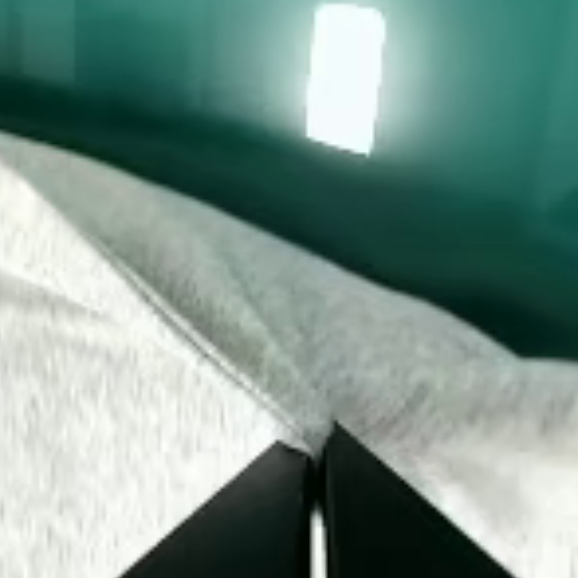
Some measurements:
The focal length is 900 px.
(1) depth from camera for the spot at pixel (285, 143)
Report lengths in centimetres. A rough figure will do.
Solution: The spot at pixel (285, 143) sits about 25 centimetres away.
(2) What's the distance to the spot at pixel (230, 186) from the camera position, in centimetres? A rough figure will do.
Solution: I'd estimate 26 centimetres.
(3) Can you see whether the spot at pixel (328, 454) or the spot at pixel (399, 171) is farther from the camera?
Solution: Probably the spot at pixel (399, 171).
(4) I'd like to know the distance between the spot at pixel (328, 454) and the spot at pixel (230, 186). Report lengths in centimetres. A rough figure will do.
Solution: Close to 13 centimetres.
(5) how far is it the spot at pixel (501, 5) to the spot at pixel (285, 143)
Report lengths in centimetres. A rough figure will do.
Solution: About 7 centimetres apart.
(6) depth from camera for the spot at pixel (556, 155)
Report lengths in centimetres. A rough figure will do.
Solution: Somewhere near 22 centimetres.
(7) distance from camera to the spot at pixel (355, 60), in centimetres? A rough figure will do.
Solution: It's about 24 centimetres away.
